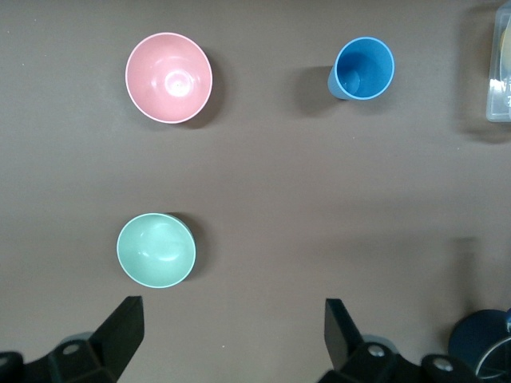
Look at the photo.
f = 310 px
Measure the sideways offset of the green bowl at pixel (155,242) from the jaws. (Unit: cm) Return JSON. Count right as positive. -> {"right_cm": -17}
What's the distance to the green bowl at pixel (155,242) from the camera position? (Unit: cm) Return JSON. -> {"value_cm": 57}
